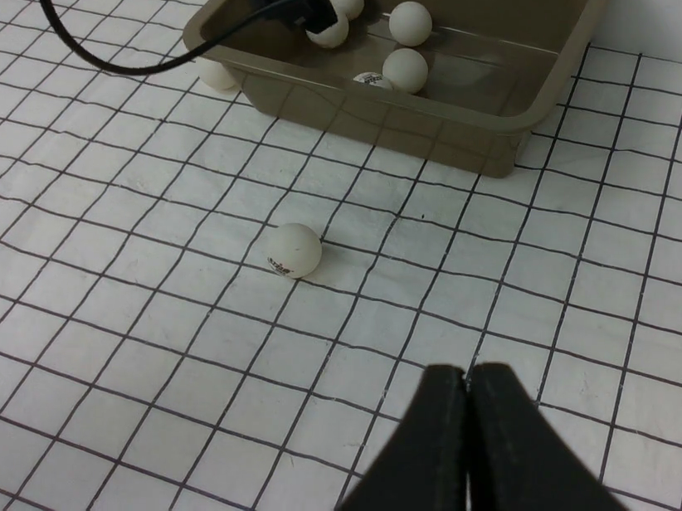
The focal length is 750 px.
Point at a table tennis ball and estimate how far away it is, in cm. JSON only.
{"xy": [404, 70], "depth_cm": 65.0}
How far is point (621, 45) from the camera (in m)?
0.696
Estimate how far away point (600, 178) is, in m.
0.598
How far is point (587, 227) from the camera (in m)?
0.566
